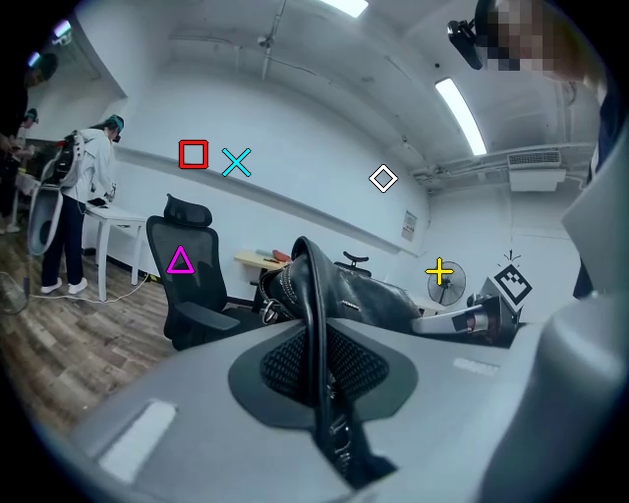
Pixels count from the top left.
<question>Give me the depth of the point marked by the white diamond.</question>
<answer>The picture puts the point marked by the white diamond at a depth of 7.3 ft.</answer>
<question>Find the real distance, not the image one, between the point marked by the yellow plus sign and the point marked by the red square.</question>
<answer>Measured point to point, the point marked by the yellow plus sign and the point marked by the red square are 13.6 ft apart.</answer>
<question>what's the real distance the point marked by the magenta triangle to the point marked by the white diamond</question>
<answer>The actual distance between the point marked by the magenta triangle and the point marked by the white diamond is close to 9.0 ft.</answer>
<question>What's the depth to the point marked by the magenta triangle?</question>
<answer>The estimated depth of the point marked by the magenta triangle from the camera is 1.9 ft.</answer>
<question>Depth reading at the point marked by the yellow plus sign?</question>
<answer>In camera coordinates, the point marked by the yellow plus sign has a depth of 7.7 ft.</answer>
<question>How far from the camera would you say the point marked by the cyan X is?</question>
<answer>Relative to the camera, the point marked by the cyan X sits at a depth of 4.5 ft.</answer>
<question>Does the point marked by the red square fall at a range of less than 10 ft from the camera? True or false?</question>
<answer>true</answer>
